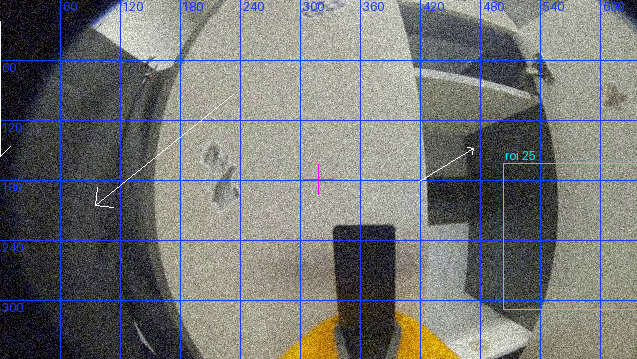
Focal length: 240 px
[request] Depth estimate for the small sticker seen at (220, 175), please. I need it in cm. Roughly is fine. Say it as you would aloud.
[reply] Nineteen centimetres
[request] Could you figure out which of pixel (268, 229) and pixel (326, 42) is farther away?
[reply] Pixel (326, 42)
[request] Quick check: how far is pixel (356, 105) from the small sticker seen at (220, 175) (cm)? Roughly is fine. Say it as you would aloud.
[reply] Thirteen centimetres
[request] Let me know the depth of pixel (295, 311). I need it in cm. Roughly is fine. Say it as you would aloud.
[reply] Sixteen centimetres
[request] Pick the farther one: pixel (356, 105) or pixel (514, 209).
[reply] Pixel (514, 209)
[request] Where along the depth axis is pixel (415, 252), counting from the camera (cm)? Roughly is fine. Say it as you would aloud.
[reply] Sixteen centimetres
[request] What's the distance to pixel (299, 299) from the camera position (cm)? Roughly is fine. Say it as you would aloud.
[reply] Sixteen centimetres
